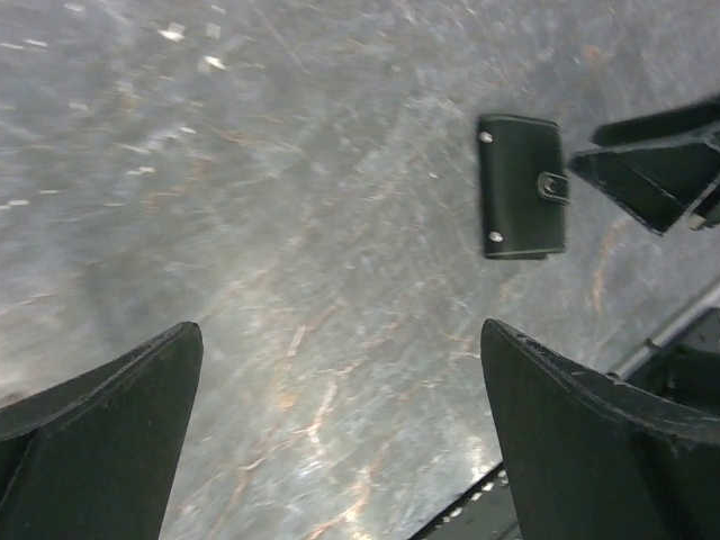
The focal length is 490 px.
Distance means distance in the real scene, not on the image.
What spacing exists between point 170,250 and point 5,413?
0.607ft

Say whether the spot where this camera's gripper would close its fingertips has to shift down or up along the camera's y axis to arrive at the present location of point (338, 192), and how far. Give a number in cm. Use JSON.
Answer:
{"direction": "up", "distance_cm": 6.7}

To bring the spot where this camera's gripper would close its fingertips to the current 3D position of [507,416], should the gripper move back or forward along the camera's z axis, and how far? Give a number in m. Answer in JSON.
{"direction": "back", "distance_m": 0.024}

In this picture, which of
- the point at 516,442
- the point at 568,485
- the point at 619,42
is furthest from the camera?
the point at 619,42

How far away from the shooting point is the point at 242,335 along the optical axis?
27.7cm

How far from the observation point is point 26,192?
225 millimetres

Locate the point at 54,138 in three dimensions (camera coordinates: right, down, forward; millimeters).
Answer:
(-149, -64, 231)

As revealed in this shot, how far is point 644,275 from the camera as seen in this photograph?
1.532 ft

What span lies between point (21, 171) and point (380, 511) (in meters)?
0.289

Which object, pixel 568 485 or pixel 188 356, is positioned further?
pixel 188 356

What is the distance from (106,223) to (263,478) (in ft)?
0.554

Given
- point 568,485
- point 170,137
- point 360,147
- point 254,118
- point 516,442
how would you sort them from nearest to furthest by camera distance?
1. point 568,485
2. point 516,442
3. point 170,137
4. point 254,118
5. point 360,147

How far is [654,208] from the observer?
0.325 m

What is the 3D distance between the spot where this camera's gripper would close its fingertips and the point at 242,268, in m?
0.143

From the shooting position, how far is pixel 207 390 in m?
0.267

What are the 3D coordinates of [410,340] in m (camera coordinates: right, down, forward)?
(0.034, 0.048, 0.335)

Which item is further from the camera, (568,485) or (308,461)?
(308,461)

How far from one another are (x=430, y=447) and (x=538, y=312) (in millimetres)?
141

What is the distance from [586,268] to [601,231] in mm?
39

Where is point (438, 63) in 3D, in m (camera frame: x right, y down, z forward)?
(0.055, -0.146, 0.345)

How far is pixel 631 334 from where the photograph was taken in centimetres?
45.8

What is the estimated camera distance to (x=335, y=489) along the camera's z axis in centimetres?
30.7

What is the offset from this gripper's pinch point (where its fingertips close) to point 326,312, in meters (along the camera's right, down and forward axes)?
(-0.014, 0.007, 0.154)

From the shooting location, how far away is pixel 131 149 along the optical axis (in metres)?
0.248

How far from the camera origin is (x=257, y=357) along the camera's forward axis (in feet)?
0.923

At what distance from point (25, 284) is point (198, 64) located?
144 mm

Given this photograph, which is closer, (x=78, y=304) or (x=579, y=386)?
(x=579, y=386)
